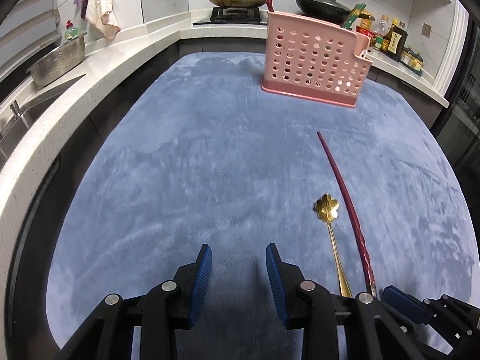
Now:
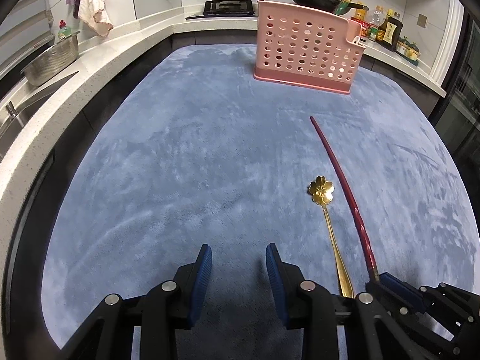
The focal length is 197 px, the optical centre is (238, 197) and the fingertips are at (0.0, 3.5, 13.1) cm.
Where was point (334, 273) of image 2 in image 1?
[336, 288]
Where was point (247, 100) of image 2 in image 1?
[255, 113]
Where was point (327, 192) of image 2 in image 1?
[332, 209]
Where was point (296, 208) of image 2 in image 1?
[302, 225]
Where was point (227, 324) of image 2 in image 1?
[234, 334]
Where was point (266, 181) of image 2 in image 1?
[273, 197]
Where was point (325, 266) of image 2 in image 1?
[328, 280]
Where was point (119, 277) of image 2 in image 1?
[127, 288]
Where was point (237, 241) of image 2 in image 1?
[245, 257]
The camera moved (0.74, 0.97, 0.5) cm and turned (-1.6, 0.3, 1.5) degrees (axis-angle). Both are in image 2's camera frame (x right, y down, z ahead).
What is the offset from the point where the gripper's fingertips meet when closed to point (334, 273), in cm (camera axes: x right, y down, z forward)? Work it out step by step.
In image 1: (336, 288)
Lens distortion: too large to triangulate
Depth: about 14.4 cm
Right of the camera: about 8.2 cm
Down from the camera: about 6.5 cm
Offset = (right, down, depth) - fingertips = (8.2, 6.5, 14.4) - (0.0, 3.5, 13.1) = (8.2, 3.0, 1.3) cm
Would the fingertips close on that exact spot? no
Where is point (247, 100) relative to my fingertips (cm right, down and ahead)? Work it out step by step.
In image 1: (255, 113)
Lens distortion: small
Without the rotation = (255, 113) rotated by (1.6, -0.3, -1.5) degrees = (252, 106)
Shift in y = 106 - 100 = 6 px, too small to triangulate
Depth: about 26.0 cm
Right of the camera: about 1.3 cm
Down from the camera: about -14.0 cm
Offset = (right, down, depth) - fingertips = (1.3, -14.0, 26.0) - (0.0, 3.5, 13.1) = (1.3, -17.5, 12.9) cm
Would the fingertips close on that exact spot? no
